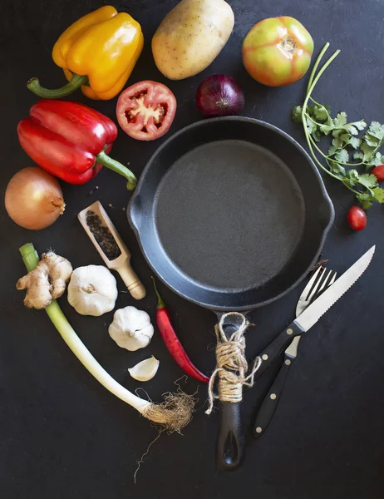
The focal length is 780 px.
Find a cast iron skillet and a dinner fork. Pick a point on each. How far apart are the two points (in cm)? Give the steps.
Cast iron skillet: pixel (229, 224), depth ~ 91.9 cm
Dinner fork: pixel (292, 350), depth ~ 90.5 cm
Gap across the image ~ 16.5 cm
Depth gap = 91.9 - 90.5 = 1.4 cm
Straight-line distance = sqrt(gap across the image**2 + depth gap**2) = sqrt(16.5**2 + 1.4**2) = 16.6 cm
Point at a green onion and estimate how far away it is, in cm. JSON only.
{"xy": [148, 409], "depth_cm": 91.8}
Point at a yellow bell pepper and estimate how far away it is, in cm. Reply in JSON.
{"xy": [96, 55], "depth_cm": 86.9}
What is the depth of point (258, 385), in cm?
92.0
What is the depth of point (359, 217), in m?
0.907
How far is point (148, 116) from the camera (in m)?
0.898
